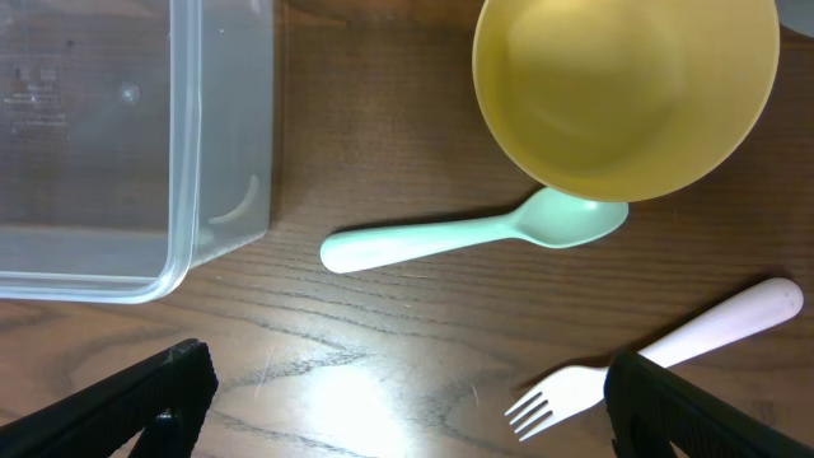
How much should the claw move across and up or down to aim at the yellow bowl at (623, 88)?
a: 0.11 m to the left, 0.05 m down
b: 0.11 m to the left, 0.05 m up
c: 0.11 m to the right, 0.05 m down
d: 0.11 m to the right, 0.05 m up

d

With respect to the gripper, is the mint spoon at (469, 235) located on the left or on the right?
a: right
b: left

a

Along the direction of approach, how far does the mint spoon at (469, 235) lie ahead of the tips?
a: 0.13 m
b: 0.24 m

a

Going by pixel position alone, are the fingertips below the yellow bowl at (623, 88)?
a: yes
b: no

a

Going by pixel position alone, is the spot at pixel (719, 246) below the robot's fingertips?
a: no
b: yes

a

